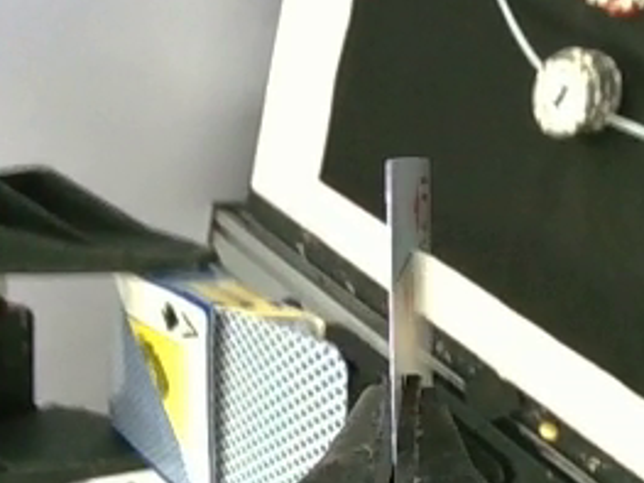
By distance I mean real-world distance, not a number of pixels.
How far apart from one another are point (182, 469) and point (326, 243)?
16.28 inches

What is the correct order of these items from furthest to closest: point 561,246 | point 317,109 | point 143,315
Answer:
1. point 317,109
2. point 561,246
3. point 143,315

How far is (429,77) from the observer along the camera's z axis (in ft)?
1.956

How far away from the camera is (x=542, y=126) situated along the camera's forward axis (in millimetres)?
484

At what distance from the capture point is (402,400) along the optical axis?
13.3 cm

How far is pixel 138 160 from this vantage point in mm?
789

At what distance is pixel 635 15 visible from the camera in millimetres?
461

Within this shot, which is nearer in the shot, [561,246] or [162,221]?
[561,246]

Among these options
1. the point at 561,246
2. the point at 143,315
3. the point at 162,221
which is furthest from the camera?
the point at 162,221

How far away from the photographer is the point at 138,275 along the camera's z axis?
1.026 feet

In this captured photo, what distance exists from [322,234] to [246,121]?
0.166 metres

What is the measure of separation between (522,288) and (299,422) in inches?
12.45

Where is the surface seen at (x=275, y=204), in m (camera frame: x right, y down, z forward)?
(-0.034, -0.028, 0.760)

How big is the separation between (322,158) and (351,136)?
0.039 meters

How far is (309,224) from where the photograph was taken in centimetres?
72.0

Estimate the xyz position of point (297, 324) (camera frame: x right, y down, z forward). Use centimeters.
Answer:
(-0.6, 2.1, 24.9)

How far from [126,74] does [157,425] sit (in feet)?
1.611

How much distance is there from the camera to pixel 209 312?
27.0cm

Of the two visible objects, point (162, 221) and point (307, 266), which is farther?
point (162, 221)

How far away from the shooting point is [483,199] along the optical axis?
0.558 m

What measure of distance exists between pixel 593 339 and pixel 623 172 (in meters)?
0.088

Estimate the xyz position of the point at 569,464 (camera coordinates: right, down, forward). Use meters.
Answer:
(0.138, 0.125, 0.522)
